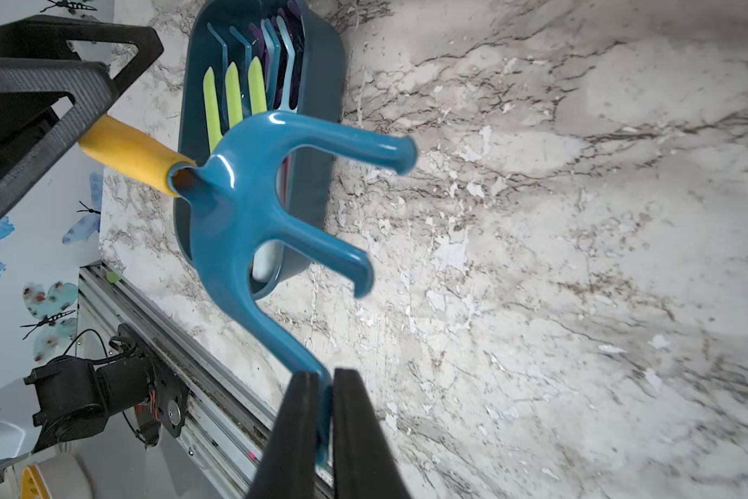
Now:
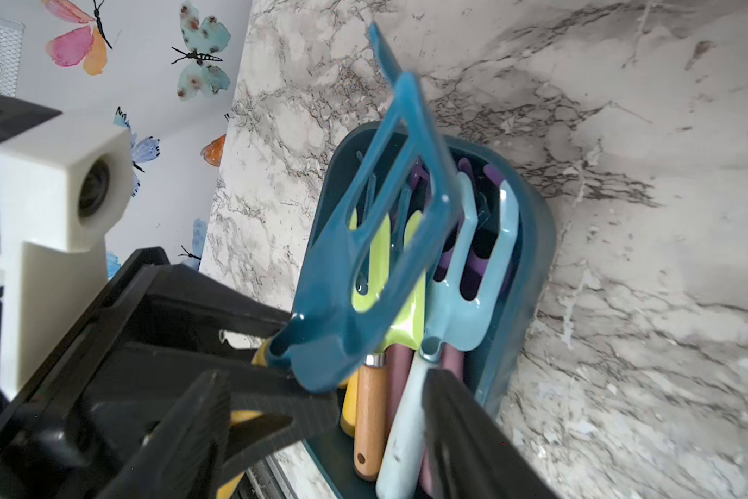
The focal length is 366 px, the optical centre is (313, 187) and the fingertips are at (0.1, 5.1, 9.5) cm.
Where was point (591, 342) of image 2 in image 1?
[372, 117]
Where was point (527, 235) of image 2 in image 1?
[310, 40]
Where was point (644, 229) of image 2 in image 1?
[389, 31]
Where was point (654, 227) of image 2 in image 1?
[393, 28]
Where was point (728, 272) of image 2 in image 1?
[425, 39]
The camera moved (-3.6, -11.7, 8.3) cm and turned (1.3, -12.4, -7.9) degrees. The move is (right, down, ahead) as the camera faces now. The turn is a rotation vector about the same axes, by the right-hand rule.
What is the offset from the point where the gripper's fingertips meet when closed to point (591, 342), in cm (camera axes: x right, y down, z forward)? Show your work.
Same point in image 1: (372, 117)
Lens distortion: small, but non-square pixels can throw off triangulation
Depth: about 20.5 cm
Right of the camera: about 15.6 cm
Down from the camera: about 8.1 cm
Offset = (right, down, depth) - fingertips = (15.6, 8.1, 20.5) - (0.1, 5.1, 9.5) = (15.5, 3.0, 11.0) cm
Would the fingertips close on that exact spot? no
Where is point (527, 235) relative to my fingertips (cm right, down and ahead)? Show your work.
Same point in image 1: (310, 40)
Lens distortion: small, but non-square pixels can throw off triangulation
Depth: about 17.5 cm
Right of the camera: about 10.2 cm
Down from the camera: about 2.1 cm
Offset = (right, down, depth) - fingertips = (10.2, 2.1, 17.5) - (0.1, 5.1, 9.5) = (10.1, -3.0, 8.0) cm
Would the fingertips close on that exact spot? no
